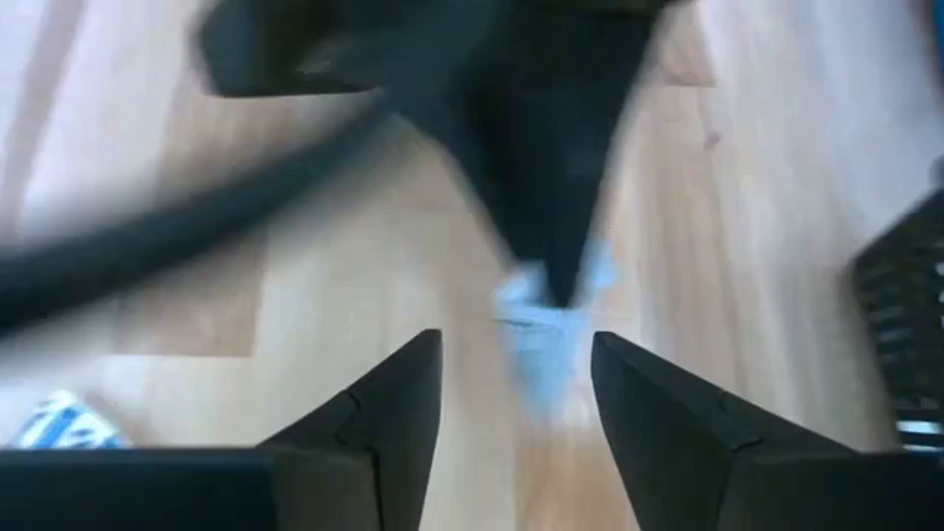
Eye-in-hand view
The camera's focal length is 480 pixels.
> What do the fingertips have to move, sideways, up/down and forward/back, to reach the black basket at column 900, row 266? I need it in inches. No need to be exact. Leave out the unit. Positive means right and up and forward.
(5, 0, 2)
